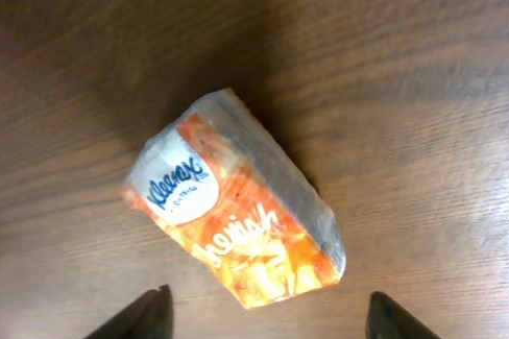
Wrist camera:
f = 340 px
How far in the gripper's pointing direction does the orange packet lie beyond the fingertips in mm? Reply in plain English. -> Along the gripper's pointing direction, the orange packet lies ahead of the fingertips by 23 mm.
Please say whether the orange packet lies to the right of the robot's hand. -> Nope.
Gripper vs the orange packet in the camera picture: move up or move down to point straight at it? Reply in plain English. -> For pointing at the orange packet, the required shift in the wrist image is up.
